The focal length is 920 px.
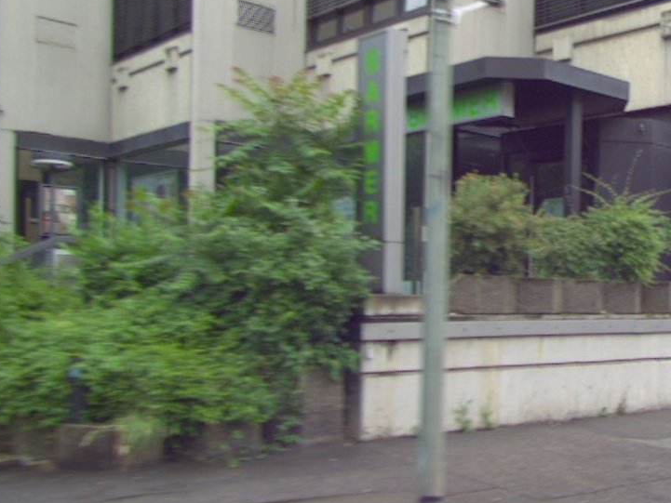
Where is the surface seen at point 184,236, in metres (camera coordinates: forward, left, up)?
(8.90, 1.31, 0.12)

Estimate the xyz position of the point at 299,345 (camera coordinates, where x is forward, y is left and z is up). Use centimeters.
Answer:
(849, 29, -81)

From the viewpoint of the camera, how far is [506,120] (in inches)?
549

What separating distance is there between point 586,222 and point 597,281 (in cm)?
72

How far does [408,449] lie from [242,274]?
2.15 metres

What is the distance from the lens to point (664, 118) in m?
12.2

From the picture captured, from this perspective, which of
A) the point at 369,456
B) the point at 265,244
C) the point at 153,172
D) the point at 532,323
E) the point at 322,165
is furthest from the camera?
the point at 153,172

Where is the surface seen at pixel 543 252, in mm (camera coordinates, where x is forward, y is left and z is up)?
(10665, -2436, 4)

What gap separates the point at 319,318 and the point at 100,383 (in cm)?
181

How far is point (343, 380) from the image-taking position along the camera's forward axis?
858 centimetres

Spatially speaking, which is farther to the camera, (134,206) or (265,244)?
(134,206)

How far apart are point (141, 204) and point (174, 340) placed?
1.33 m

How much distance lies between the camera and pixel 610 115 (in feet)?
39.9

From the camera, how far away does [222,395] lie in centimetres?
789

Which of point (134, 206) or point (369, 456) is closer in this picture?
point (369, 456)

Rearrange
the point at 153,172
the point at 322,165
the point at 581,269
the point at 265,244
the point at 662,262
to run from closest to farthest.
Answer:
the point at 265,244 → the point at 322,165 → the point at 581,269 → the point at 662,262 → the point at 153,172

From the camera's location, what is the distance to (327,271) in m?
8.24

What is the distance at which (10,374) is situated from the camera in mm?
7724

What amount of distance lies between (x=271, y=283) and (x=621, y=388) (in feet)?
15.6

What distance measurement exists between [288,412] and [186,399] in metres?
0.96

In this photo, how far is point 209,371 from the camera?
793 cm

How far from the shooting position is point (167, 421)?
7.68m

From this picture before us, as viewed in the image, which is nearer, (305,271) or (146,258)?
(305,271)
